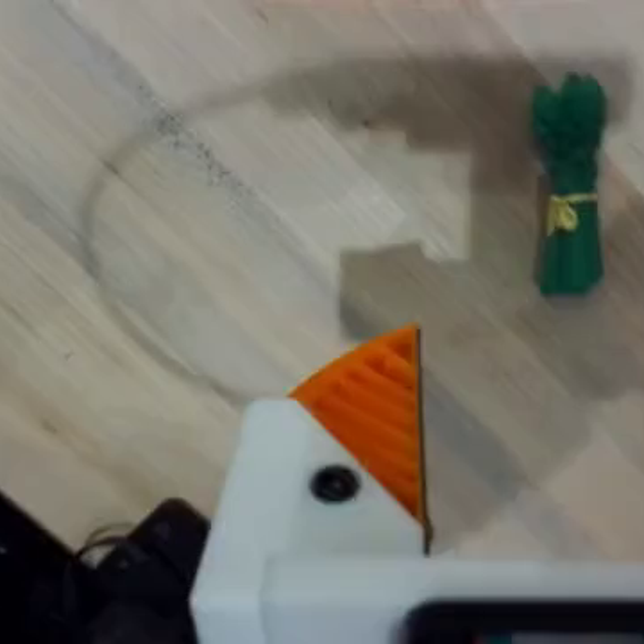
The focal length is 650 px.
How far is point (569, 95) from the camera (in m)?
0.290
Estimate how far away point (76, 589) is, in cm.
36.5
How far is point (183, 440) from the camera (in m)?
0.358
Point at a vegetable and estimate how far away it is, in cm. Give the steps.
Location: (571, 188)
Opposite edges: (568, 74), (568, 296)
Size in the image = 296 - 74 = 222 px
Actual size ≈ 10.1 cm
Depth = focal length * actual size / size in the image = 650 * 10.1 / 222 = 29.6 cm
